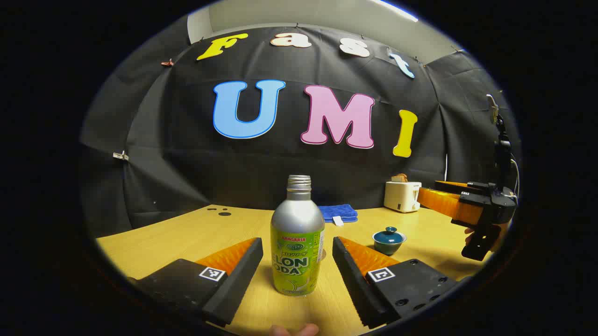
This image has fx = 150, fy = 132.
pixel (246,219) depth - 0.44 meters.
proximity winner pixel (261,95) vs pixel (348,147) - Pixel (261,95).
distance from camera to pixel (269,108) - 0.48 meters.
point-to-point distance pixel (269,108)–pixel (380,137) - 0.48 meters.
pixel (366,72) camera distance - 0.51 meters.
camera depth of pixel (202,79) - 0.44 meters.
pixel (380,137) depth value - 0.57 meters.
